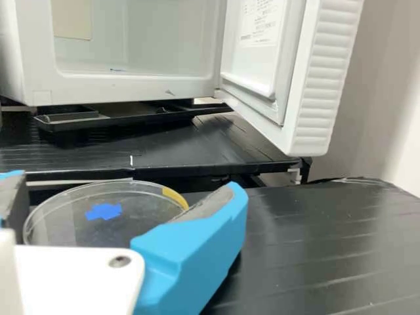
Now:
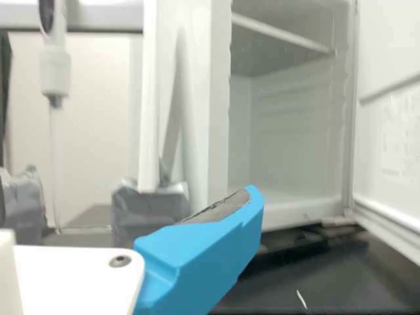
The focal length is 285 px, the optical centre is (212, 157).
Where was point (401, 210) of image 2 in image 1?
[249, 76]
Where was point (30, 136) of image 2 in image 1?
out of view
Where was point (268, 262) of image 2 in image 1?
[116, 136]
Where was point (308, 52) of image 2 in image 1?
out of view
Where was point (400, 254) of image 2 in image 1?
[254, 128]
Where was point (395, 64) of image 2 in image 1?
out of view
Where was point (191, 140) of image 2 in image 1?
out of view
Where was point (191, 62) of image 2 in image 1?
out of view
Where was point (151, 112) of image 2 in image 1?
out of view
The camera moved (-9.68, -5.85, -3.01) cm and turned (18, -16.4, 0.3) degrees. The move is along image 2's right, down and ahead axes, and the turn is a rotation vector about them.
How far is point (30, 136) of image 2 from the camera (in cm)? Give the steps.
Same point in image 1: out of view, so can't triangulate
Estimated depth ≈ 115.8 cm
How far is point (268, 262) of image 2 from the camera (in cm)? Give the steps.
Same point in image 1: (116, 136)
Lens distortion: small
Corrected for the turn = (116, 136) rotated by (-18, 16.4, -0.3) degrees = (200, 227)
Parallax in x = 200 - 268 = -68 px
Pixels from centre = 200 - 212 = -12 px
Depth = (focal length · move right - pixels from centre · move ahead) / parallax = (285 · (-9.68) - (-12) · (-3.01)) / (-68) = (-2758.8 - 36.12) / (-68) = -2794.92 / (-68) = 41.1 cm
